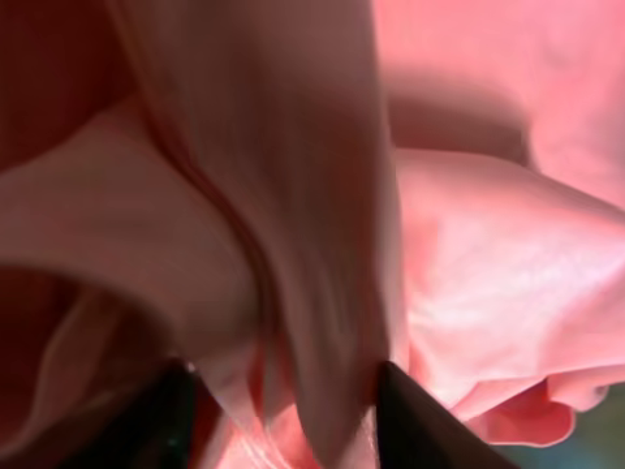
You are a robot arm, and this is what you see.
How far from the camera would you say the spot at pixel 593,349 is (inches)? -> 4.3 inches.
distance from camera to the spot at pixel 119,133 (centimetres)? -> 7.2 centimetres.
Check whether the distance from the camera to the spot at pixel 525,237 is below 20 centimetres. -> Yep.
